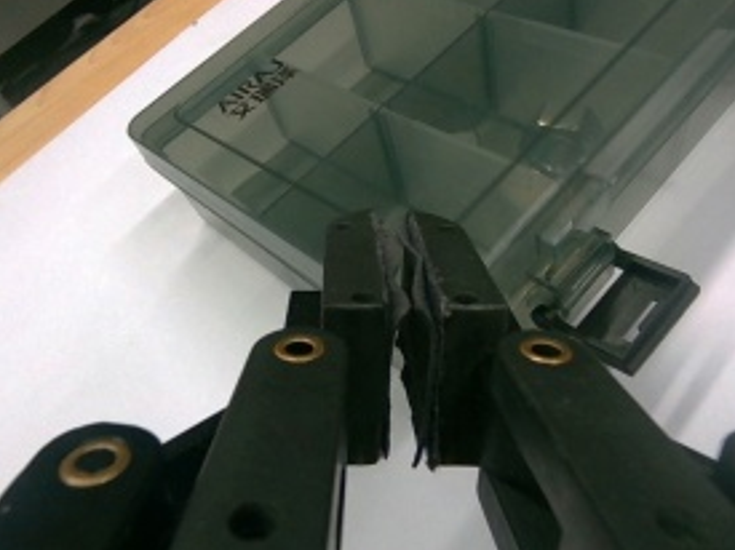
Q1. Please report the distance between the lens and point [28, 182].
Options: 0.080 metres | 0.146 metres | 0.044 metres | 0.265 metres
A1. 0.265 metres

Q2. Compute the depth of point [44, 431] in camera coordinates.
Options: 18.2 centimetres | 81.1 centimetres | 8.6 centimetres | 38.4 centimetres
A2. 18.2 centimetres

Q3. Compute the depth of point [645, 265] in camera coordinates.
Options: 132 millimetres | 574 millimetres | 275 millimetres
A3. 132 millimetres

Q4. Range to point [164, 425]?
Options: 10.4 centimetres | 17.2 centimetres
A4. 17.2 centimetres

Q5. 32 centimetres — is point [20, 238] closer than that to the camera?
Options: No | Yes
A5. Yes

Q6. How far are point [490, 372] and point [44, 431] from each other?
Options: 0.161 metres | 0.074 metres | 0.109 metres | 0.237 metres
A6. 0.161 metres

